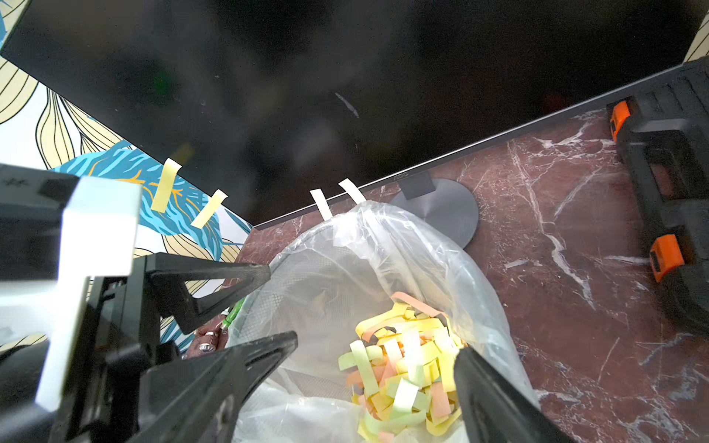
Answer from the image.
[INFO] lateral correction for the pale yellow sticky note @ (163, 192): left
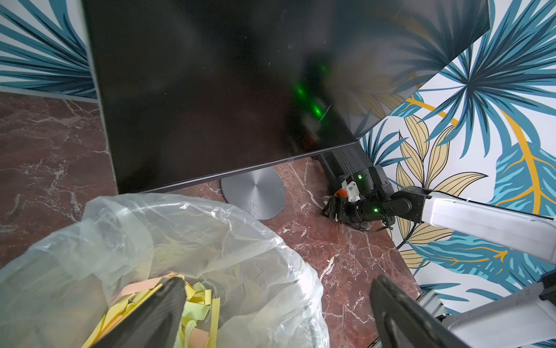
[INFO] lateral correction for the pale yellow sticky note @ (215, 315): left
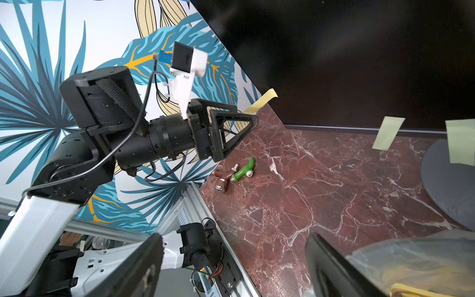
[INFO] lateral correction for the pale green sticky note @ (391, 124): right
